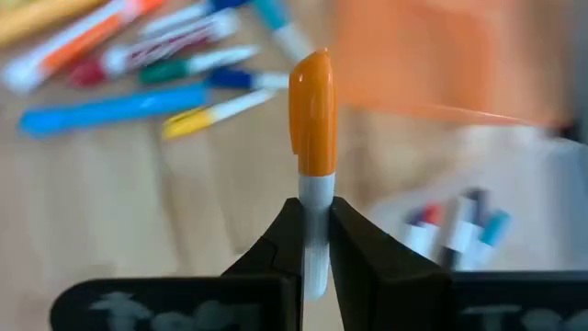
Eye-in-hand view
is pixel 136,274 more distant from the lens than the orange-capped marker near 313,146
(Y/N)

Y

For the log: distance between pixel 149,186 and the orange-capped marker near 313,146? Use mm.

approximately 175 millimeters

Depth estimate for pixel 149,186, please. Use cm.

approximately 22.4 centimeters

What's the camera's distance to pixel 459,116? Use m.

approximately 0.293 meters

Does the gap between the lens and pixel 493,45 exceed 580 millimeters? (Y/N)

N

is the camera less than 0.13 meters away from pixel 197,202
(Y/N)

N

